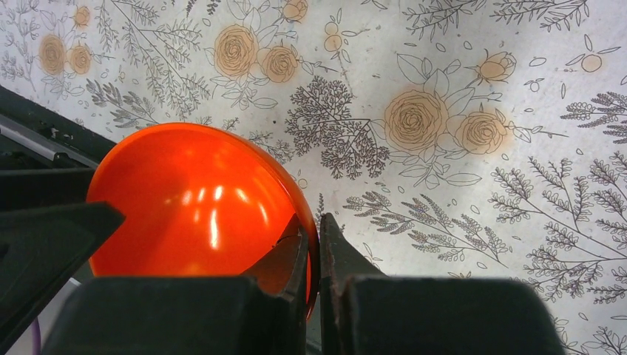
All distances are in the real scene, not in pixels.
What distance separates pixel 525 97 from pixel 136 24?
1.013ft

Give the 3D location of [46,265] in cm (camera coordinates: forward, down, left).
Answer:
(11.9, 3.2, 10.2)

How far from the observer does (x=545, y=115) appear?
0.185 meters

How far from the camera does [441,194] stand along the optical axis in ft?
0.685

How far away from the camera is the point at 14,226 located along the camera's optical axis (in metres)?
0.110

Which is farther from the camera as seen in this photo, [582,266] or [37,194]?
[582,266]

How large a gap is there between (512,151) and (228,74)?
20.9 cm

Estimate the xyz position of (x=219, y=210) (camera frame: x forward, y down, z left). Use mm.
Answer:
(165, 15, 50)

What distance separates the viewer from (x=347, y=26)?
217mm

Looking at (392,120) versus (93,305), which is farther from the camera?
(392,120)

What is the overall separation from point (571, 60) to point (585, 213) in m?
0.088

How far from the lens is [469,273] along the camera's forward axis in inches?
8.20

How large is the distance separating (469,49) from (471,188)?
0.085m

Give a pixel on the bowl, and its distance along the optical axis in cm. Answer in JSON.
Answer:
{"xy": [192, 200], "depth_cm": 16.5}

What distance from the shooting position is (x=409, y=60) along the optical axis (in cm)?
20.6

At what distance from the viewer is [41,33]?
0.321 meters

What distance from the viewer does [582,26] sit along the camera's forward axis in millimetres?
174

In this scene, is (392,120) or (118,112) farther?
(118,112)
